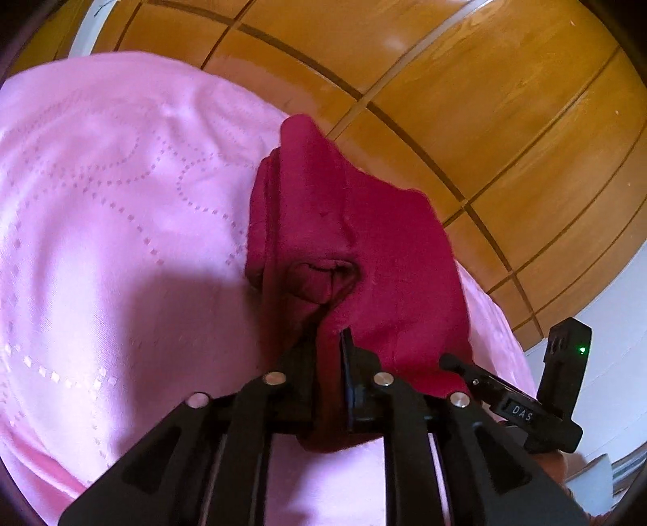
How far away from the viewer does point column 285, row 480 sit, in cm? Estimated at 8.6 cm.
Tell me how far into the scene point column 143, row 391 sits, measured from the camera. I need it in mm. I'd say 72 mm.
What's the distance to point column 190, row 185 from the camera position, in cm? Roughly 15.8 cm from the viewpoint.
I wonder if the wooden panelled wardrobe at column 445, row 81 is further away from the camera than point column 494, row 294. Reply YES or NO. NO.
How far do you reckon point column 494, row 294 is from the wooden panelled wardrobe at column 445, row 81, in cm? About 73.0 cm.
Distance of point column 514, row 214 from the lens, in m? Close to 0.558 m.
